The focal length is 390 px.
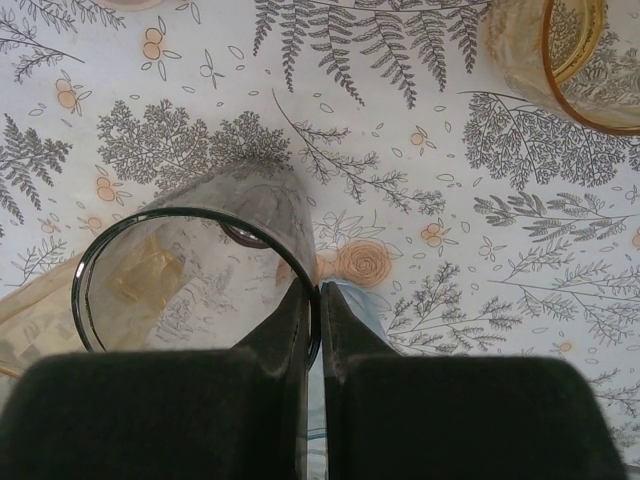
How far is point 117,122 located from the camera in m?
0.238

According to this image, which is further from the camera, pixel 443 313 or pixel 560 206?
pixel 443 313

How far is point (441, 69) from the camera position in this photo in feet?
0.740

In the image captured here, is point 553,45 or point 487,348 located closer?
point 553,45

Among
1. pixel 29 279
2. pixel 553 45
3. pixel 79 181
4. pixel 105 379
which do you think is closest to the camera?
pixel 105 379

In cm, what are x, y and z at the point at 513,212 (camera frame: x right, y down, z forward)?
(12.8, -1.7, 26.2)

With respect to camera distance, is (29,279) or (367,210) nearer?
(367,210)

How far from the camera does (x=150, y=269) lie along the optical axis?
0.169m

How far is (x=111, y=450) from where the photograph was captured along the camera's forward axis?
30mm

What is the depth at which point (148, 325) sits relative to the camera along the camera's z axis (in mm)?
160

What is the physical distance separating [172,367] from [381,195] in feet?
0.762

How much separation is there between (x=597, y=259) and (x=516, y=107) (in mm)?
129

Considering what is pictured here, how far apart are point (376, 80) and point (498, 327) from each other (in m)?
0.205

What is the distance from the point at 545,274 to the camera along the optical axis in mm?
281

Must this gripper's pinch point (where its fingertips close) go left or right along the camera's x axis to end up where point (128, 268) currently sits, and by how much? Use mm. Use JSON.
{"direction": "left", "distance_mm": 74}

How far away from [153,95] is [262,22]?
77 mm

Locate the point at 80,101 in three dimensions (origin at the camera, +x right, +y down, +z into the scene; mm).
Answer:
(-145, -82, 233)

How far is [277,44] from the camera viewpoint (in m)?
0.221

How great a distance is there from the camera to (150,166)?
9.83 inches

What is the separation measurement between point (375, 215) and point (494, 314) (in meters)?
0.124

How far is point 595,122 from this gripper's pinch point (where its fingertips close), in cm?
12.6

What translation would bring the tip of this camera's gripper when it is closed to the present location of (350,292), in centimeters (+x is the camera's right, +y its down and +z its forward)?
(2.1, 1.8, 12.4)

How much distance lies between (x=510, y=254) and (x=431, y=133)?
10.5 cm

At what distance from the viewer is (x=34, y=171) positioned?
25.1cm

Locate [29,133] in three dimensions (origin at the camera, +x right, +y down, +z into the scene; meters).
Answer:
(-0.181, -0.065, 0.241)

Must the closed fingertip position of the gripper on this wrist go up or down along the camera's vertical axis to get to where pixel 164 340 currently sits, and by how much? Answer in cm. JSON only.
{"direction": "down", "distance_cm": 2.3}

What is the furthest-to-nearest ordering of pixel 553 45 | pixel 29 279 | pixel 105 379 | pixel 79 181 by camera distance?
1. pixel 29 279
2. pixel 79 181
3. pixel 553 45
4. pixel 105 379
